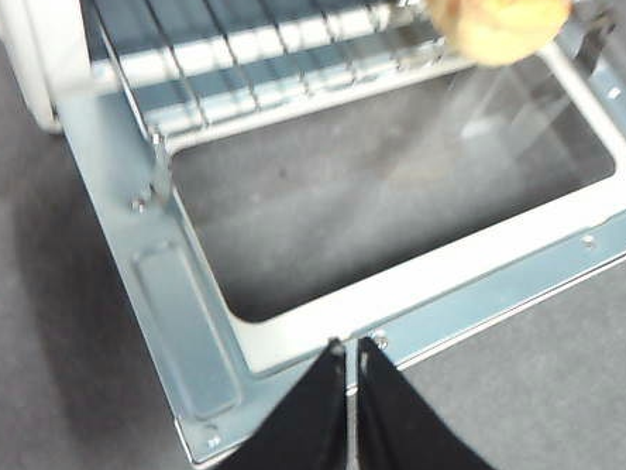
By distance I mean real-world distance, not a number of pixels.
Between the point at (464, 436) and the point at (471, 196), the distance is 13.0 cm.
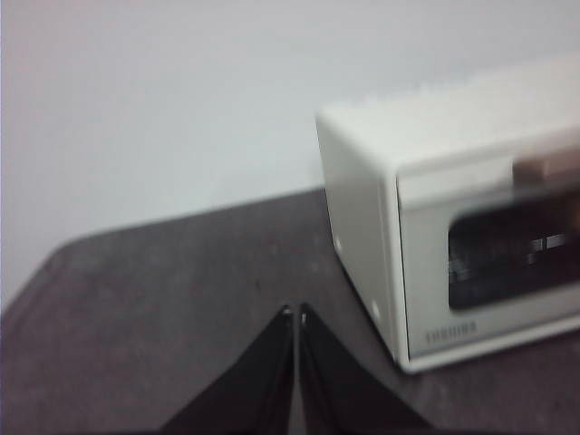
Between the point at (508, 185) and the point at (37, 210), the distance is 72.9 cm.
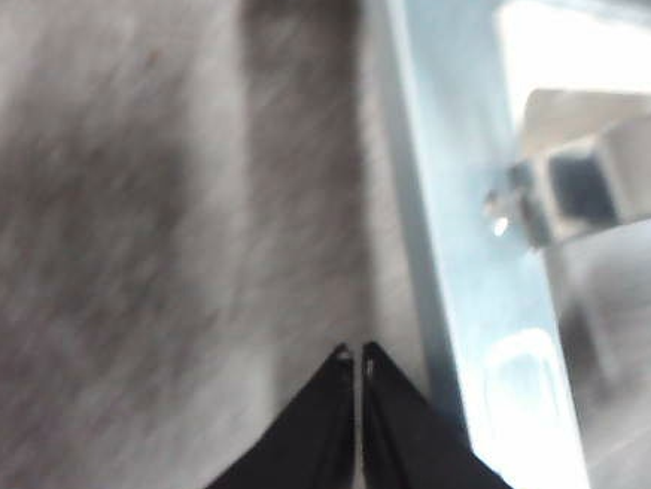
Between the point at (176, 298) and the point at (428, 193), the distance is 5.6 cm.
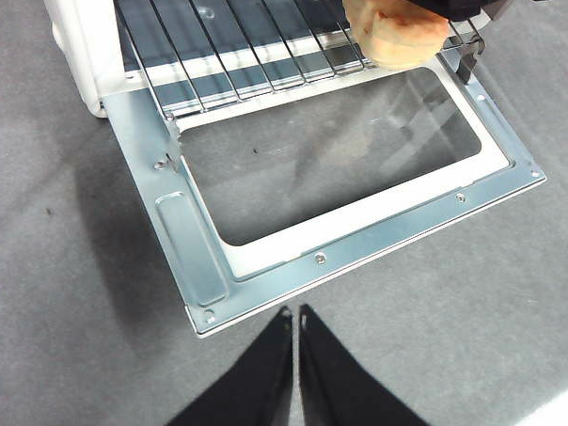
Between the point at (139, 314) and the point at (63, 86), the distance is 17.9 cm.
